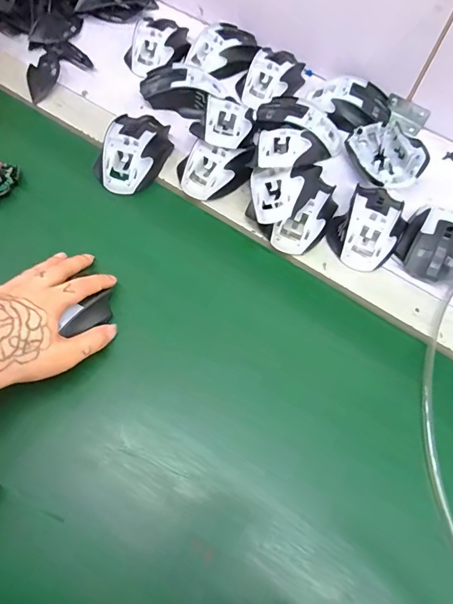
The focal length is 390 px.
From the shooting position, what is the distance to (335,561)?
1.075ft

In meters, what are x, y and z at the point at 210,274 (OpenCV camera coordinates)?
(-0.018, -0.031, 0.438)

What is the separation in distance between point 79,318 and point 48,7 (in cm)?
50.3

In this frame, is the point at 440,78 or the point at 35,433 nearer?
the point at 35,433

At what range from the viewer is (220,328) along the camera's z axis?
43.8 centimetres

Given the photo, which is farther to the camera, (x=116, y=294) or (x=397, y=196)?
(x=397, y=196)

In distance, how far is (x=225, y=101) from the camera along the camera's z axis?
0.470m

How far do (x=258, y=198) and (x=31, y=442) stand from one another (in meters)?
0.327

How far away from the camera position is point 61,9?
0.595m

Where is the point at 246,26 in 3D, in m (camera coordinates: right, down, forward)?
(0.031, -0.420, 0.618)

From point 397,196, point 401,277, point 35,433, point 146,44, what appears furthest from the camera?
point 146,44

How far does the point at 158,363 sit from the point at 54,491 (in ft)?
0.494

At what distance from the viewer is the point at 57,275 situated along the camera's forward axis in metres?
0.373

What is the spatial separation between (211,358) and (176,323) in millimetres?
54

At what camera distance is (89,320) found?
378 millimetres

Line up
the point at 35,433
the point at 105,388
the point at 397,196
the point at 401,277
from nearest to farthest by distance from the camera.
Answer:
the point at 35,433 → the point at 105,388 → the point at 401,277 → the point at 397,196

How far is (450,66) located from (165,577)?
62.7 centimetres

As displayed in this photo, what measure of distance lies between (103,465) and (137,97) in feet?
1.542

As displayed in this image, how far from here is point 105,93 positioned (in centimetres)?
55.1

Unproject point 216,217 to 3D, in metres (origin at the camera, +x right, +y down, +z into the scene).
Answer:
(-0.012, -0.097, 0.459)

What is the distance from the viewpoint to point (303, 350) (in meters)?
0.430

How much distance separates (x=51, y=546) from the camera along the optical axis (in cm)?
32.9

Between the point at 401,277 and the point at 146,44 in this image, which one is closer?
the point at 401,277
